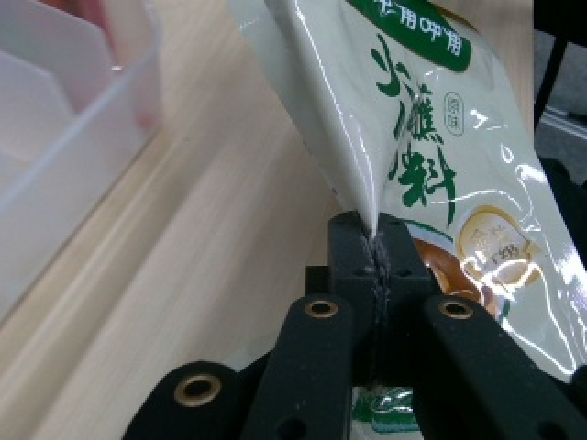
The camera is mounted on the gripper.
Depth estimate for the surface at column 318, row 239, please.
Roughly 18.0 cm.
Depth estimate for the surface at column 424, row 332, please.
Roughly 7.0 cm.
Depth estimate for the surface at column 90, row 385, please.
Roughly 14.2 cm.
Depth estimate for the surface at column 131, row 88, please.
Roughly 15.9 cm.
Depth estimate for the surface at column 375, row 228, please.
Roughly 9.9 cm.
